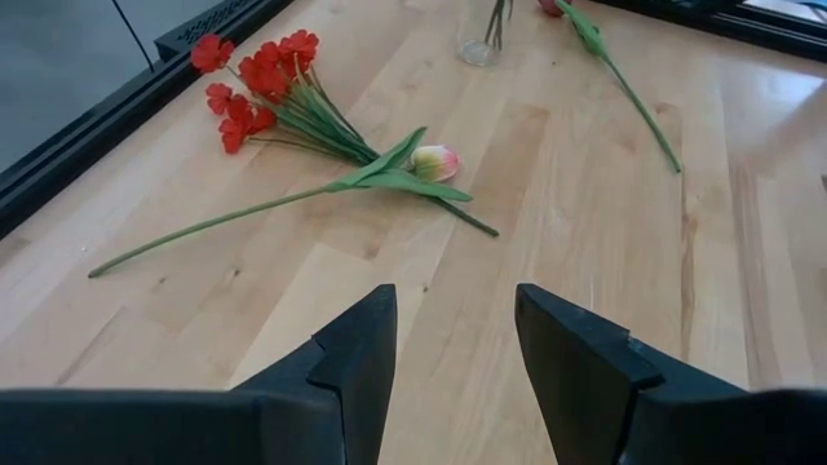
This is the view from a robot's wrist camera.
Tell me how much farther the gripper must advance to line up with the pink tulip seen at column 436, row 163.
Roughly 25.4 cm.
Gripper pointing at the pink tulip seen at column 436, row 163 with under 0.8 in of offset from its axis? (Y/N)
Y
